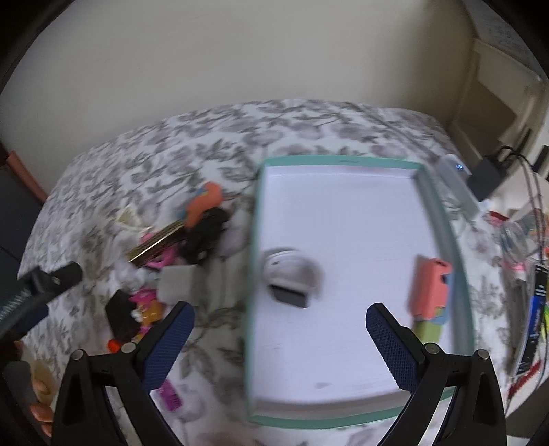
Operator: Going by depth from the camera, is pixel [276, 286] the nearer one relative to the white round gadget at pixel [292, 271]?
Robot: Yes.
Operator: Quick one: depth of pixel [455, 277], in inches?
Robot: Looks like 7.0 inches.
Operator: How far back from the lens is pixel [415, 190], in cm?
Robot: Its depth is about 25.2 centimeters.
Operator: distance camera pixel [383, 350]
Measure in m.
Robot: About 0.082 meters.
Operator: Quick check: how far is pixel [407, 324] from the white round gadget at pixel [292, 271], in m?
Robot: Looks like 0.136 meters.
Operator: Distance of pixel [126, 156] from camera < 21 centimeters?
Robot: No.
